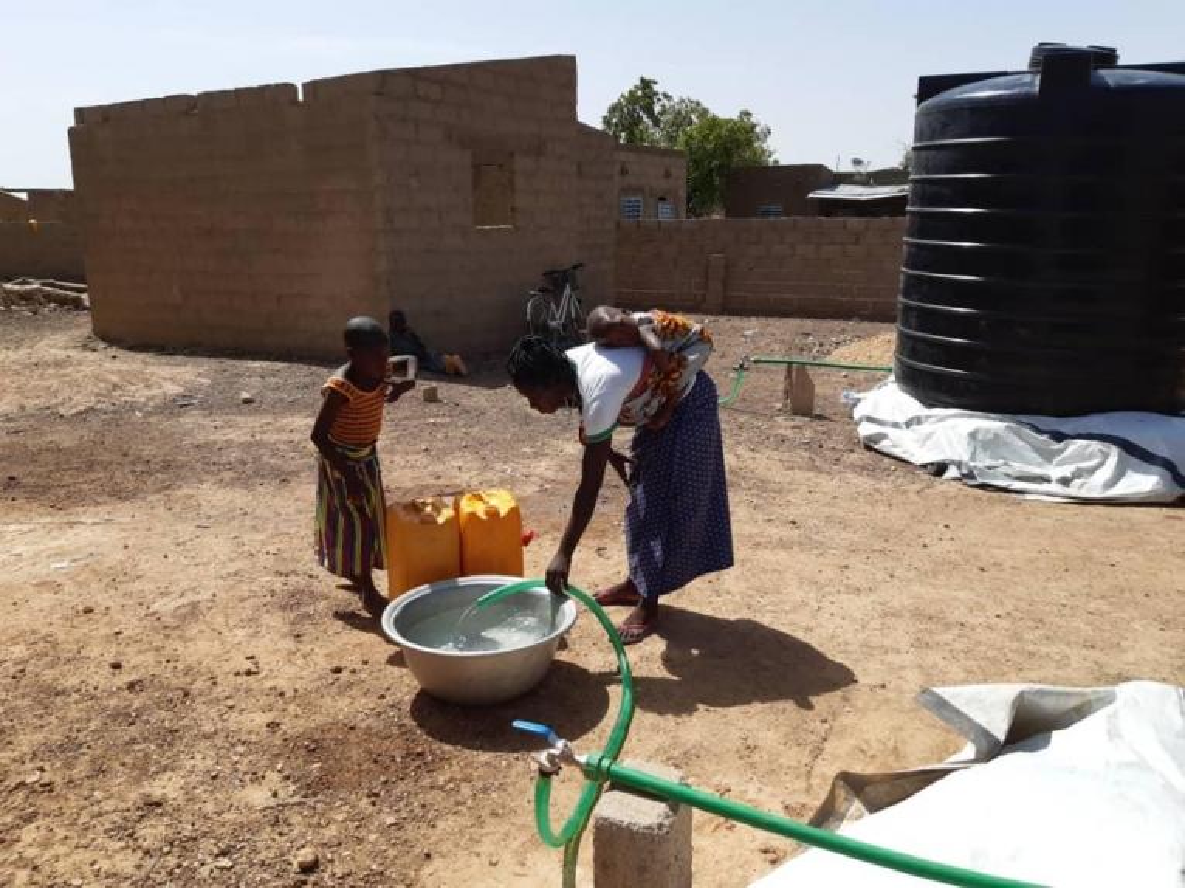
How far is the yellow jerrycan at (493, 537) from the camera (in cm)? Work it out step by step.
Endpoints: (491, 488), (491, 574)
Physical size ≈ 31.6 cm
Apparent size = 574 - 488 = 86 px
Focal length ≈ 930 px
Distance = focal length * physical size / apparent size = 930 * 31.6 / 86 = 341.7 cm
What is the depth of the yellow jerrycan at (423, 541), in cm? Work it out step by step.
Endpoints: (423, 497), (423, 585)
Physical size ≈ 31.6 cm
Apparent size = 585 - 497 = 88 px
Distance = focal length * physical size / apparent size = 930 * 31.6 / 88 = 334.0 cm
